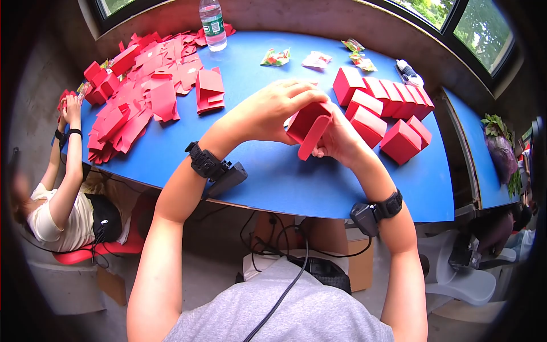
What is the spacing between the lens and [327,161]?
0.331 meters

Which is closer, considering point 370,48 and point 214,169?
point 214,169

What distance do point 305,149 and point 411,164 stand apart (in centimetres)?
30.7

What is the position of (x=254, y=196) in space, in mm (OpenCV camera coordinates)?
(-38, 60, 302)

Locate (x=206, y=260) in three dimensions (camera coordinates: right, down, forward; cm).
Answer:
(-45.6, 64.6, 96.3)

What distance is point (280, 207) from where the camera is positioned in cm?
29.6

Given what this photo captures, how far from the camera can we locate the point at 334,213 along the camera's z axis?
0.297 m

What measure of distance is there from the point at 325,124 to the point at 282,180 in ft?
0.471

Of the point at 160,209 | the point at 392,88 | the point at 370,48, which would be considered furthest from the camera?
the point at 370,48

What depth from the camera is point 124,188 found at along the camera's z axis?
1.897ft

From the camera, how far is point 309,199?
305 millimetres

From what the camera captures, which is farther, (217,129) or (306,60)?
(306,60)

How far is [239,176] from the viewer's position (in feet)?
0.886

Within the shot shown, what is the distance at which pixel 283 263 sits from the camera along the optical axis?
0.424m

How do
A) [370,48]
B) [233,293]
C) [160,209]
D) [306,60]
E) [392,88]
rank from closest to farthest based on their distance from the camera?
[233,293], [160,209], [392,88], [306,60], [370,48]

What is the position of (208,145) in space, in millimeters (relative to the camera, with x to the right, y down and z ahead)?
(-95, -24, 234)

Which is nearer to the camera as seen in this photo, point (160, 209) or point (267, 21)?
point (160, 209)

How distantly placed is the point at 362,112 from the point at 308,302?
1.102 feet

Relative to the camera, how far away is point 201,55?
1.491 feet

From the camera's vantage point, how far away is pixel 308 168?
326mm

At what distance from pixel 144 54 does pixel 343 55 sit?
2.273 feet

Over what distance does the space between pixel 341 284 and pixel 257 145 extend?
40.6cm

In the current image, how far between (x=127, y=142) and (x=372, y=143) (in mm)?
531
